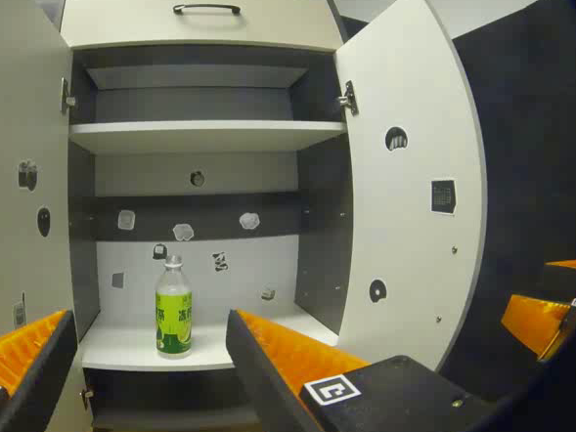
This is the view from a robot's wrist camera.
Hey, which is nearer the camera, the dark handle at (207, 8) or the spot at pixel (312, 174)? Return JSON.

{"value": "dark handle at (207, 8)"}

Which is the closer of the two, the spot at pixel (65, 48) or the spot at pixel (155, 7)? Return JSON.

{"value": "spot at pixel (65, 48)"}

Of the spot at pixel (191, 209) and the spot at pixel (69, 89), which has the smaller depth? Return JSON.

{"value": "spot at pixel (69, 89)"}

